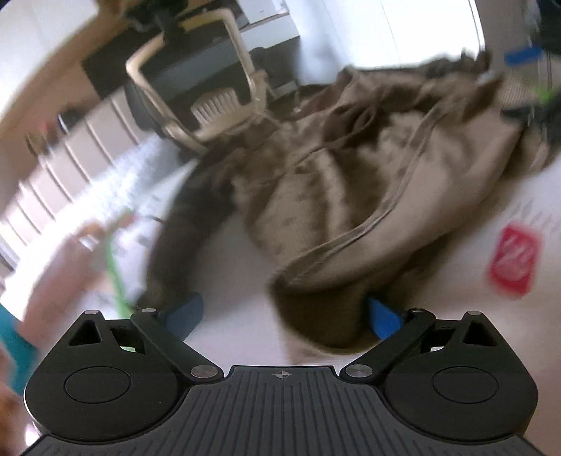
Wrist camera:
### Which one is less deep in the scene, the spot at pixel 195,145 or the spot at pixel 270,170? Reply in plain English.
Between the spot at pixel 195,145 and the spot at pixel 270,170, the one closer to the camera is the spot at pixel 270,170.

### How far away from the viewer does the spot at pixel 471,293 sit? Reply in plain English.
Measured from the camera, the spot at pixel 471,293 is 126 millimeters away.

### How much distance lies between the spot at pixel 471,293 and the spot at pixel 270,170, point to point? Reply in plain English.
The 3D distance between the spot at pixel 471,293 and the spot at pixel 270,170 comes to 194 millimeters.

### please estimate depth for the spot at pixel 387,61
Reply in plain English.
As far as I can tell, the spot at pixel 387,61 is 803 millimeters from the camera.

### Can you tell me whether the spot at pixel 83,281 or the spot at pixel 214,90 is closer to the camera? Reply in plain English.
Between the spot at pixel 83,281 and the spot at pixel 214,90, the one closer to the camera is the spot at pixel 83,281.

